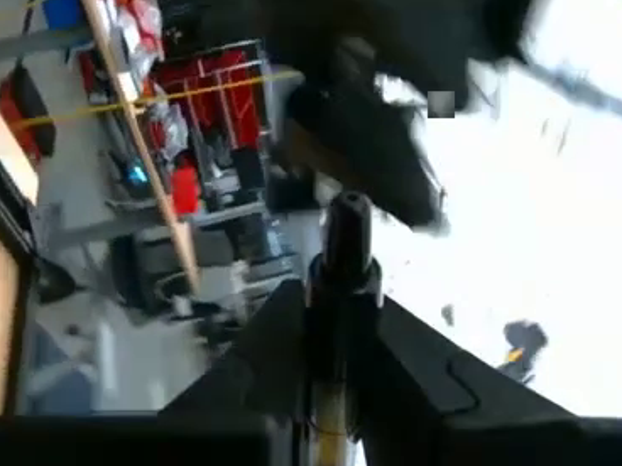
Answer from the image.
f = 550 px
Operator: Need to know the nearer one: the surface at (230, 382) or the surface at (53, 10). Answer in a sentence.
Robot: Of the surface at (230, 382) and the surface at (53, 10), the shallower in depth is the surface at (230, 382).
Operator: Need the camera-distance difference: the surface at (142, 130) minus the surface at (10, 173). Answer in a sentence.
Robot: The extra depth of the surface at (142, 130) over the surface at (10, 173) is 5.6 ft.
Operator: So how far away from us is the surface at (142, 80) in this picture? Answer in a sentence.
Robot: Seen from the camera, the surface at (142, 80) lies at a depth of 7.6 ft.
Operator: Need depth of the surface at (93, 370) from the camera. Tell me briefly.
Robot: The scene depth at the surface at (93, 370) is 4.9 ft.
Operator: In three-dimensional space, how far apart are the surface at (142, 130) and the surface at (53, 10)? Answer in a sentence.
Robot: From the surface at (142, 130) to the surface at (53, 10) it is 2.7 ft.
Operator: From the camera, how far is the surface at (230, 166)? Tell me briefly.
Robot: The surface at (230, 166) is at a depth of 16.2 ft.
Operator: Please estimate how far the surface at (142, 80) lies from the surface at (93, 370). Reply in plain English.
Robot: Straight-line distance, the surface at (142, 80) to the surface at (93, 370): 4.4 ft.
